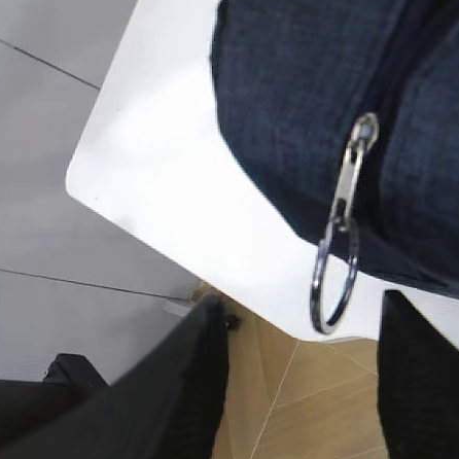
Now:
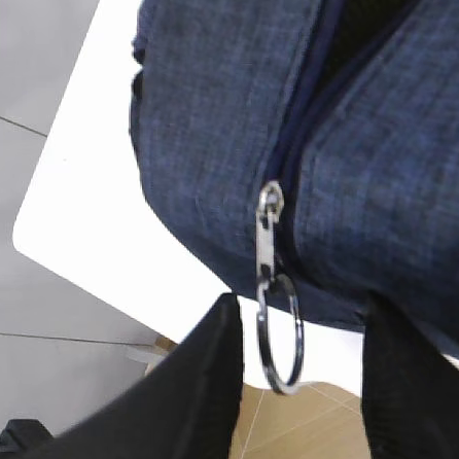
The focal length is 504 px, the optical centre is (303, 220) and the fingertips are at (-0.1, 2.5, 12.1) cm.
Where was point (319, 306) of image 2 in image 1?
[380, 258]
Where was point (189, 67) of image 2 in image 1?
out of view
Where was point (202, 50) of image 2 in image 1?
out of view
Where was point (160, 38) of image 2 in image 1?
out of view
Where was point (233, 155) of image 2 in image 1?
[323, 87]
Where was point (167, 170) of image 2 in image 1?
[247, 100]
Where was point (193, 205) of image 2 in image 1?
[272, 137]
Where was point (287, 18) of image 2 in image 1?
out of view
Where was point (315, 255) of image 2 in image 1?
[400, 196]
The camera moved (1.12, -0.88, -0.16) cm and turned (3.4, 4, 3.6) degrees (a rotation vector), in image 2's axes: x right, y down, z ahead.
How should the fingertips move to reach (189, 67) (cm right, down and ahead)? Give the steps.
Match in image 1: out of view, so can't triangulate
Depth by eye ≈ 13.1 cm
Right of the camera = (x - centre x) × depth / focal length = (189 - 303) × 13.1 / 504 = -3.0 cm
Down from the camera = (y - centre y) × depth / focal length = (67 - 220) × 13.1 / 504 = -4.0 cm
From the fingertips = (right, down, depth) - fingertips = (-3.0, -4.0, 13.1) - (-0.1, 2.5, 12.1) = (-2.9, -6.5, 1.0) cm
Is that point where the fingertips would close? no
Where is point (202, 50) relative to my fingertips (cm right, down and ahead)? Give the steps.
Match in image 1: out of view, so can't triangulate
Depth by eye ≈ 13.0 cm
Right of the camera = (x - centre x) × depth / focal length = (202 - 303) × 13.0 / 504 = -2.6 cm
Down from the camera = (y - centre y) × depth / focal length = (50 - 220) × 13.0 / 504 = -4.4 cm
From the fingertips = (right, down, depth) - fingertips = (-2.6, -4.4, 13.0) - (-0.1, 2.5, 12.1) = (-2.5, -6.9, 0.9) cm
Is that point where the fingertips would close? no
